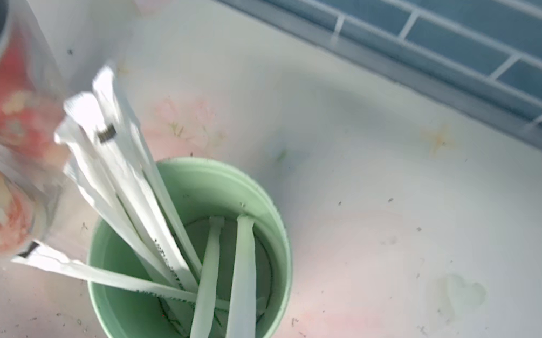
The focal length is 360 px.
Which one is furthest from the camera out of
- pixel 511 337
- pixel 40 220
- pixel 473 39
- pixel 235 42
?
pixel 235 42

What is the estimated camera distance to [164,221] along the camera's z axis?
0.489ft

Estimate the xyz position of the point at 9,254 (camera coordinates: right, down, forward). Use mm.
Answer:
(-240, 73, 298)

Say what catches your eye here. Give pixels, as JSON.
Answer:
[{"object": "wrapped straw", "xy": [241, 292]}]

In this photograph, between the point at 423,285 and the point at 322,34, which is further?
the point at 322,34

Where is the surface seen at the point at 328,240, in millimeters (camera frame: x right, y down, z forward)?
(52, 64, 349)

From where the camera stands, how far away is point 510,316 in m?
0.34

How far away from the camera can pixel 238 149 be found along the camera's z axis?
370 millimetres

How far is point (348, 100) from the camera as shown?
395 mm

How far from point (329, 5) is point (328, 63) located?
0.06 meters

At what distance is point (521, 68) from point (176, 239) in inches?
13.92

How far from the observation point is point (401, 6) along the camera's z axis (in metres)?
0.38

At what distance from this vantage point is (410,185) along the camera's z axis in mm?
373

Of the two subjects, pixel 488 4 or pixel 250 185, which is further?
pixel 488 4

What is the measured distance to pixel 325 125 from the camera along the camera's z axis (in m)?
0.39

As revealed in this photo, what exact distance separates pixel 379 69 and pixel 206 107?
18.9cm

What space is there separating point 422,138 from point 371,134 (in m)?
0.05

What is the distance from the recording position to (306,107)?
0.39 metres
